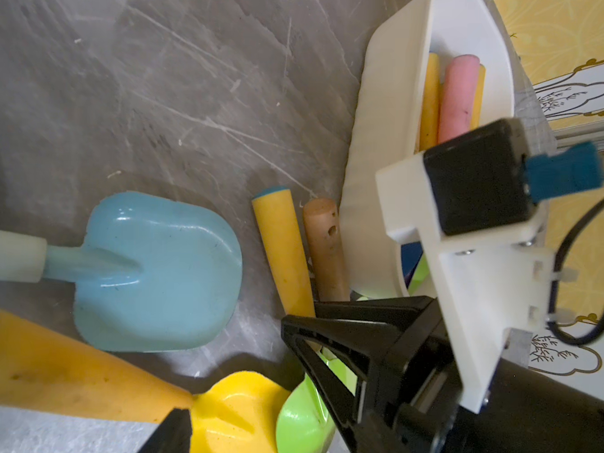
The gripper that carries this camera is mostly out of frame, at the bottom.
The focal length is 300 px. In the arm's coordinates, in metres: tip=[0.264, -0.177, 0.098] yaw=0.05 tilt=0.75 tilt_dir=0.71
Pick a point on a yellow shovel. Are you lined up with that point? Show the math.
Yellow shovel: at (2, 361)
Spot straight below the gripper: (174, 350)
Offset right in the picture: about -0.067 m
Offset up in the picture: about 0.019 m (measured in the arm's xy plane; from this camera angle, the point appears below the landing spot)
Picture right, in the arm's axes = (cos(yaw), sin(yaw)) = (cos(0.05), sin(0.05)) = (0.999, 0.050)
Picture up, in the arm's axes = (-sin(yaw), cos(yaw)) = (-0.050, 0.999)
Move = offset right * picture right + offset up * picture up = -0.067 * (0.999, 0.050) + 0.019 * (-0.050, 0.999) = (-0.068, 0.016) m
Goal = tip + move = (0.264, -0.177) + (-0.068, 0.016) = (0.196, -0.161) m
Distance to move = sqrt((-0.068)^2 + 0.016^2) = 0.070 m
Lined up (within 0.02 m)? 0.070 >= 0.02, so no
